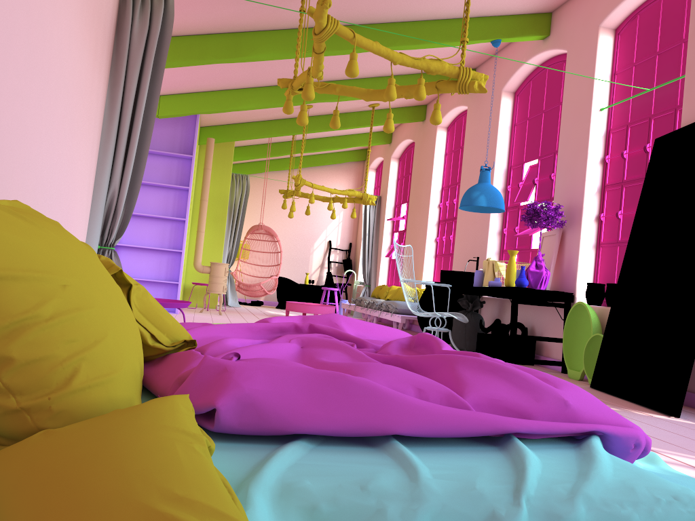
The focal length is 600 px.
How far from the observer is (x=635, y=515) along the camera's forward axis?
4.84ft

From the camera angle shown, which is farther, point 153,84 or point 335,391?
point 153,84

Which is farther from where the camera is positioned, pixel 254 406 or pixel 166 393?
pixel 166 393

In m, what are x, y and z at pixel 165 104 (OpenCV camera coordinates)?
(-2.42, -2.17, 8.02)

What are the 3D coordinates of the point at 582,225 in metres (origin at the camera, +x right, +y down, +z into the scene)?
(2.40, -0.43, 6.15)

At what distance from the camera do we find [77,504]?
0.96m

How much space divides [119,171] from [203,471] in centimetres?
366

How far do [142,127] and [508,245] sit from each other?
514 centimetres

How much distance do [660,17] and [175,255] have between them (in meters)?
6.83

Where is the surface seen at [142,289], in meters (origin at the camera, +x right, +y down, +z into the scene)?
(-0.73, 0.08, 2.15)

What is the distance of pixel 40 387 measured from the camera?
128 centimetres

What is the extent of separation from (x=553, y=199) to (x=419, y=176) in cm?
424

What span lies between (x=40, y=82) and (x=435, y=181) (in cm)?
829

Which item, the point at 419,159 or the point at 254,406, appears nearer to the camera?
the point at 254,406

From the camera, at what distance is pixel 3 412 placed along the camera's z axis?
1.26 meters

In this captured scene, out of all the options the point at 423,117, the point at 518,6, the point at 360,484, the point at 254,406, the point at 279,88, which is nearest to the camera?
the point at 360,484

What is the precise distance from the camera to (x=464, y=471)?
1512 millimetres

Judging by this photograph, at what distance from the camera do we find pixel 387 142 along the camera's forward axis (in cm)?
1300

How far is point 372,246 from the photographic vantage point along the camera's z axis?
13372mm

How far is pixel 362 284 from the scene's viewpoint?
46.1 ft

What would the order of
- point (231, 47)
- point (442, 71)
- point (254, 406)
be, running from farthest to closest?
point (231, 47) → point (442, 71) → point (254, 406)

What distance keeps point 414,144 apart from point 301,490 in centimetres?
1133

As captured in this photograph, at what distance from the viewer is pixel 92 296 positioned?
1474mm
